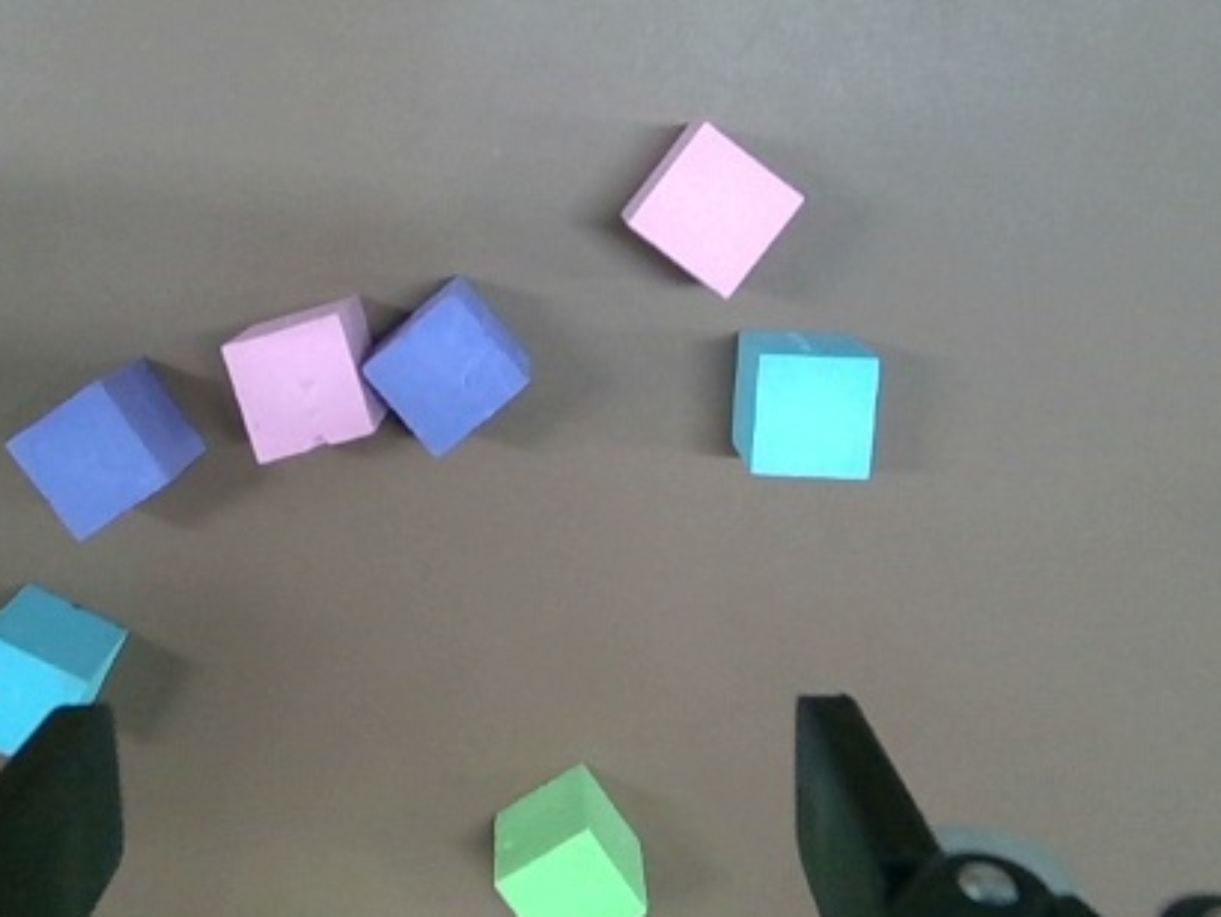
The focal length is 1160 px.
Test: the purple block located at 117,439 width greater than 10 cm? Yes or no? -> no
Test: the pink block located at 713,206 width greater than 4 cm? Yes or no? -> yes
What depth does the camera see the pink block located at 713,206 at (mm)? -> Its depth is about 536 mm.
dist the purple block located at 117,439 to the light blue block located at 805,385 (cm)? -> About 34 cm.
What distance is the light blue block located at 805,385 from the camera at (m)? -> Depth: 0.55 m.
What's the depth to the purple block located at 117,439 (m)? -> It's about 0.56 m away.
